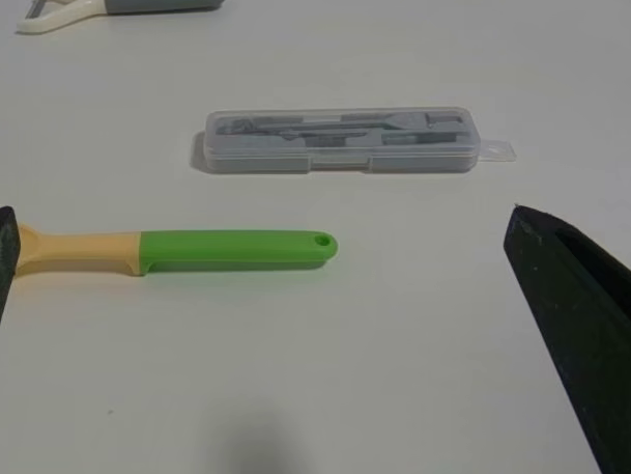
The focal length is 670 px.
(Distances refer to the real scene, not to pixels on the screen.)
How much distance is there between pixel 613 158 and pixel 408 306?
149mm

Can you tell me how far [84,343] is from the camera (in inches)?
9.26

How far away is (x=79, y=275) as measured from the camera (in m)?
0.259

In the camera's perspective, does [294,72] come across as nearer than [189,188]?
No

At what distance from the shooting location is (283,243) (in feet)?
0.857

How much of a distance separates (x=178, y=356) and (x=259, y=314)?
0.035 meters

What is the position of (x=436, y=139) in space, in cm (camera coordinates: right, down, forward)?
(5.4, -4.5, 32.2)

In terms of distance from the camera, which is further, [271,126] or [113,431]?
[271,126]

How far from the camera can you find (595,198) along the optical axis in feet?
1.052

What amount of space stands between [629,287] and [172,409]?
0.509 feet

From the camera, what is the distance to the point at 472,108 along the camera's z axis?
1.224ft

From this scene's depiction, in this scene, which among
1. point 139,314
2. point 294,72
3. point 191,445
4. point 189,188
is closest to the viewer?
point 191,445

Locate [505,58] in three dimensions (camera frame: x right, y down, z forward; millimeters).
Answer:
(109, -105, 417)

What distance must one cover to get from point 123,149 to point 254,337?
0.460 ft

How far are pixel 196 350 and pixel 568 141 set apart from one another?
0.219 meters

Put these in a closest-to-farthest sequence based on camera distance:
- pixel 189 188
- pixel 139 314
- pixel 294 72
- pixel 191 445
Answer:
pixel 191 445 < pixel 139 314 < pixel 189 188 < pixel 294 72

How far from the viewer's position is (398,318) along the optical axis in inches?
10.12

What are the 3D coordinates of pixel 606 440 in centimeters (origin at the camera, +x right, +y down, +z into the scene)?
(3.9, 2.8, 10.0)

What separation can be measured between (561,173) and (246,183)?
0.146 meters

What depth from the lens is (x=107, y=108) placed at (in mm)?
359

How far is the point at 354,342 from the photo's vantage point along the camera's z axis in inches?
9.71

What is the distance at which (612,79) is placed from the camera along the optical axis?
0.403 metres

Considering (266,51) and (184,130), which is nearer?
(184,130)
